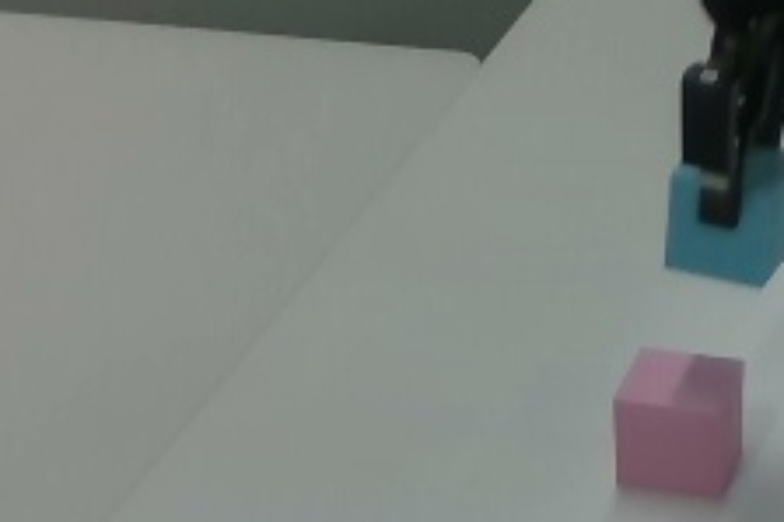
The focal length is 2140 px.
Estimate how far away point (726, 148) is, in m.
1.113
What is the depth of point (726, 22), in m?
1.099
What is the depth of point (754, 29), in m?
1.099
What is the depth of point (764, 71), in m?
1.120
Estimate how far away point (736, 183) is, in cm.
115.5
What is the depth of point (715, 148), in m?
1.125
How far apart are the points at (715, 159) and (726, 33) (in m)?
0.065
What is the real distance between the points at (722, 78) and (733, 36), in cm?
3.0
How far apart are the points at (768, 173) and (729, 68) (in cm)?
12.4
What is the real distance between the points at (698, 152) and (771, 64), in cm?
5.9
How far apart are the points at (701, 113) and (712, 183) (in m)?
0.057
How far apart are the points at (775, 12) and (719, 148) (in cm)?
7.7
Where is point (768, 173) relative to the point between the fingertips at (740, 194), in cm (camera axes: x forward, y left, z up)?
1.6, -1.8, 1.4
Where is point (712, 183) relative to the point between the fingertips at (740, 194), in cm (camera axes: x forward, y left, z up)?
-4.3, 2.1, -0.1
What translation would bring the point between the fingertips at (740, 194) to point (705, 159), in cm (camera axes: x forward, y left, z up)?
-7.0, 2.8, 0.7
